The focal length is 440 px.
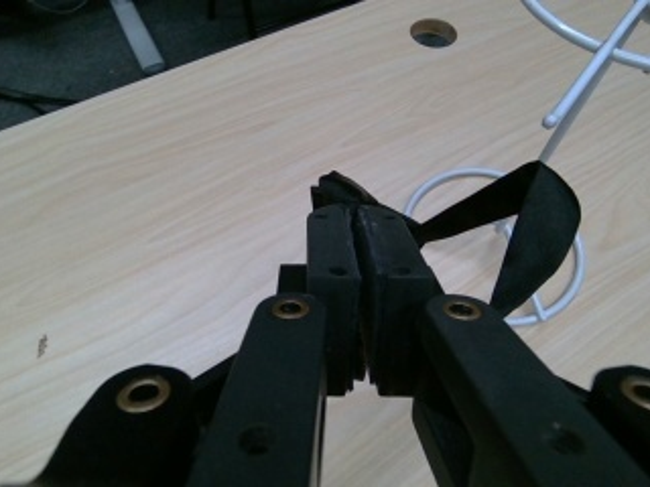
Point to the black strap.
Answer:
(541, 203)

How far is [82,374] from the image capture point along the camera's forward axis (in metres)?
0.29

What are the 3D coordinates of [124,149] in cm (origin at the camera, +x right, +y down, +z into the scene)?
(-17.5, -8.3, 38.3)

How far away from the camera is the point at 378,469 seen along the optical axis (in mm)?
264

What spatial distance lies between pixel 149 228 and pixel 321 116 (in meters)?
0.18

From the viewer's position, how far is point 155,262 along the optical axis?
33.0cm

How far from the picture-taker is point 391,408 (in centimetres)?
28.1

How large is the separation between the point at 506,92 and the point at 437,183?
140mm

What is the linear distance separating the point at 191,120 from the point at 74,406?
9.93 inches

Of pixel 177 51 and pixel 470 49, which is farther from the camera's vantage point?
pixel 177 51

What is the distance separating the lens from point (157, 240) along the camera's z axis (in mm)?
340

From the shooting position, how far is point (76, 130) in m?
0.39

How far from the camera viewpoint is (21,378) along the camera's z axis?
0.29 meters

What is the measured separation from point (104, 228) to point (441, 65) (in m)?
0.35

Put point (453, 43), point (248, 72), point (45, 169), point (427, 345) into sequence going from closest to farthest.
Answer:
point (427, 345) < point (45, 169) < point (248, 72) < point (453, 43)

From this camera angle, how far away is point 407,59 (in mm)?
447

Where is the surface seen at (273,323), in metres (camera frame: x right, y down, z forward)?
(-0.009, 0.013, 0.072)

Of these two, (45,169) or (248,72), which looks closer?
(45,169)
